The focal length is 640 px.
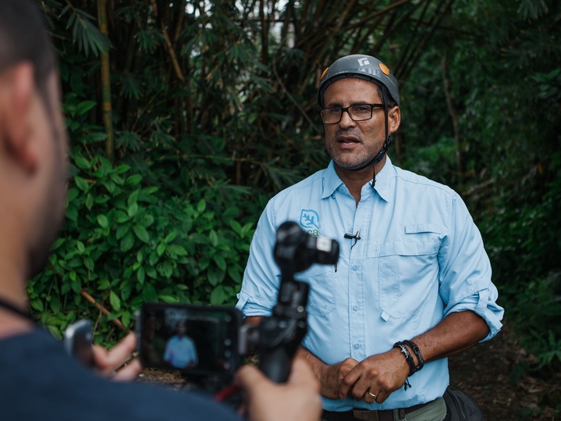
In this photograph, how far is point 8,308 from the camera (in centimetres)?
78

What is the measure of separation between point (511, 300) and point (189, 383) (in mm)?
5784

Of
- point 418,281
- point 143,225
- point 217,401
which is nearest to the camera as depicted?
point 217,401

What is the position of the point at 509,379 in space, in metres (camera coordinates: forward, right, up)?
(4.98, 1.80, -1.33)

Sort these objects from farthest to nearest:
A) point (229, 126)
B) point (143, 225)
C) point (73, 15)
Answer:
point (229, 126) > point (143, 225) > point (73, 15)

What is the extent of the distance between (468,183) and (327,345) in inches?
325

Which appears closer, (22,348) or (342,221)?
(22,348)

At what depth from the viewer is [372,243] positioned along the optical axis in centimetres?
219

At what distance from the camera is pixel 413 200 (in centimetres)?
227

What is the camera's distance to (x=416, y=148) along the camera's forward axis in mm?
11865

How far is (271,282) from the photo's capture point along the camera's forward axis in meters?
2.21

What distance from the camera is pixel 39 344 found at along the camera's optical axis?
2.48ft

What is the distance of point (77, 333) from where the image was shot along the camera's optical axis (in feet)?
3.55

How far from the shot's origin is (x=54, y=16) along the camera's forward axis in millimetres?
3954

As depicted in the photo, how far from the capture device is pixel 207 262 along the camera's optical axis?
4.39 meters

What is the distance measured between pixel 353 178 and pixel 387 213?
0.65 feet

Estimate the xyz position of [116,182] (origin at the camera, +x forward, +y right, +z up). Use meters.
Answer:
(4.26, -1.07, 0.18)

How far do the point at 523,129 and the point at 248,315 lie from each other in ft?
15.9

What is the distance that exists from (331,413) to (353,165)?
0.86 m

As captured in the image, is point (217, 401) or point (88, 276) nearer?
point (217, 401)

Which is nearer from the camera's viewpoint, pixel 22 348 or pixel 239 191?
pixel 22 348

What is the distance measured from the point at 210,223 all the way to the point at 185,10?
1.47 m

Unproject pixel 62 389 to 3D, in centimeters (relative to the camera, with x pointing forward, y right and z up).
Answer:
(72, -24, -20)
